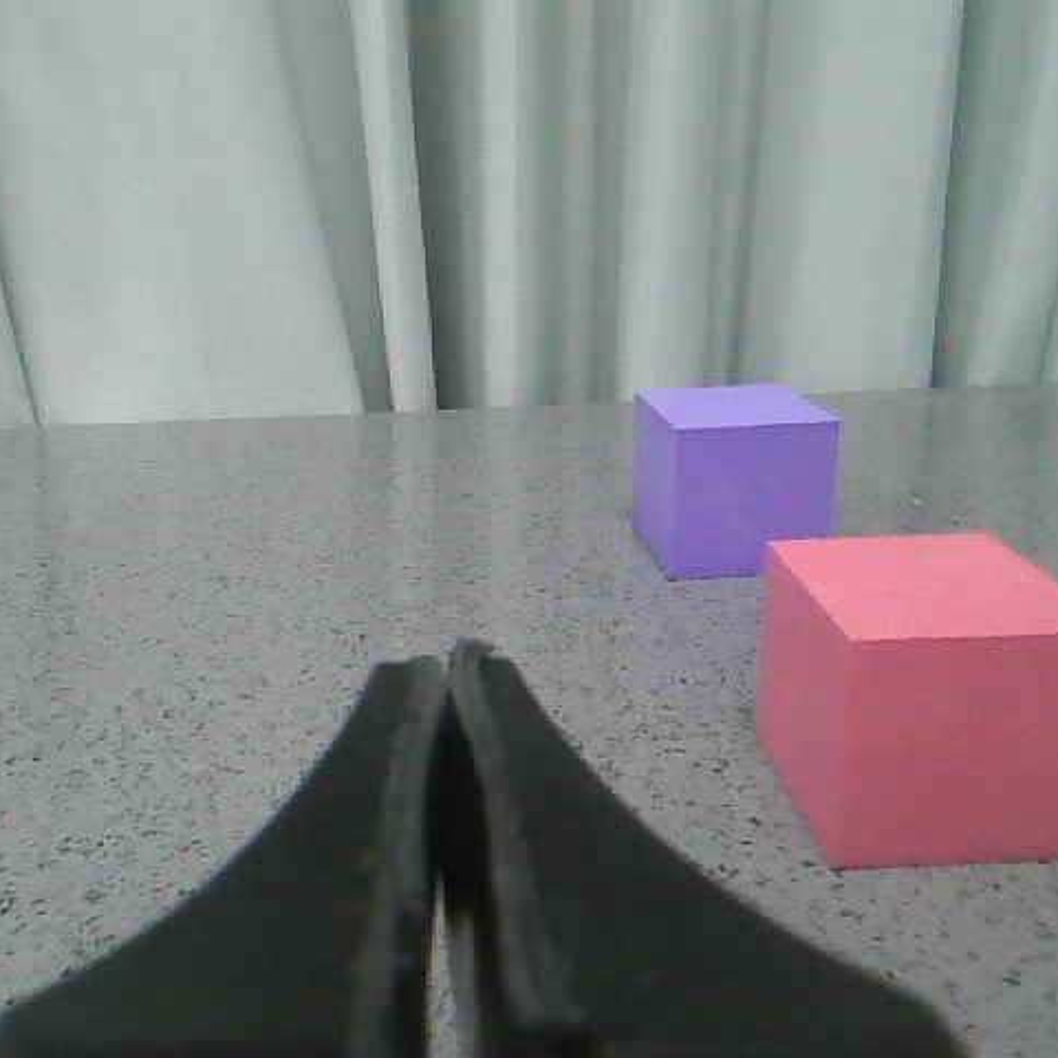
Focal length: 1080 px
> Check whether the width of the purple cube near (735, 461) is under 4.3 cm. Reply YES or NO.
NO
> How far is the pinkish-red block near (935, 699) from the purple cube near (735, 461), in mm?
166 mm
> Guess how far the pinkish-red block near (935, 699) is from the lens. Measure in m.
0.237 m
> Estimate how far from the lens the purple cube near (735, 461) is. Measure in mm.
393 mm
